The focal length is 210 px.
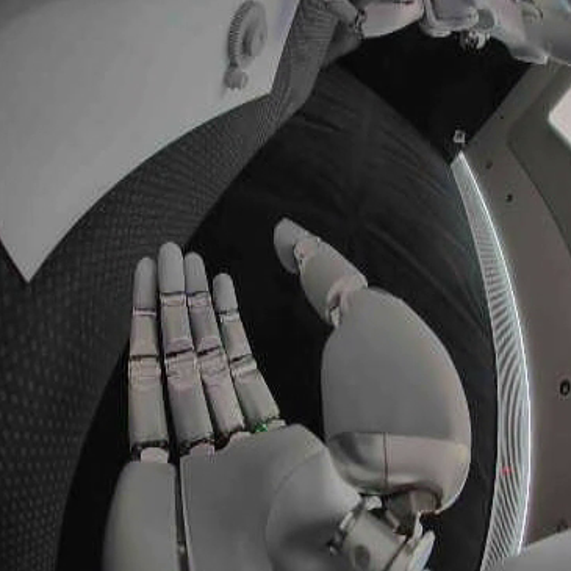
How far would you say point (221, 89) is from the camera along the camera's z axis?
187mm

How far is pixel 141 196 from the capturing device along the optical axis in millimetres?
160

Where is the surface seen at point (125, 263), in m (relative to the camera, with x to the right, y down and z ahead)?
(-0.157, -0.020, 0.174)

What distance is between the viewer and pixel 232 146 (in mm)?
304

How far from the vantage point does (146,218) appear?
0.180m

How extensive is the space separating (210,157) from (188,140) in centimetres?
6.5

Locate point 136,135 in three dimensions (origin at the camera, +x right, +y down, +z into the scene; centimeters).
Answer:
(-10.8, -9.0, 11.8)

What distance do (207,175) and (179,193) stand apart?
0.209 feet

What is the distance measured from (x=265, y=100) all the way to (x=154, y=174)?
0.851ft

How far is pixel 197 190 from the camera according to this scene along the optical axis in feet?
0.867

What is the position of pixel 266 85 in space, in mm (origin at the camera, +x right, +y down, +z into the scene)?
(-31, -266, 292)

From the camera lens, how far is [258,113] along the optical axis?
334 millimetres

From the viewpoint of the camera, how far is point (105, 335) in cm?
17.0

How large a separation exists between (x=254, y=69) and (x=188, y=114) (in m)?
0.126

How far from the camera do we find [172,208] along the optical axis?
22.3 cm

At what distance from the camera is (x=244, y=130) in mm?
319
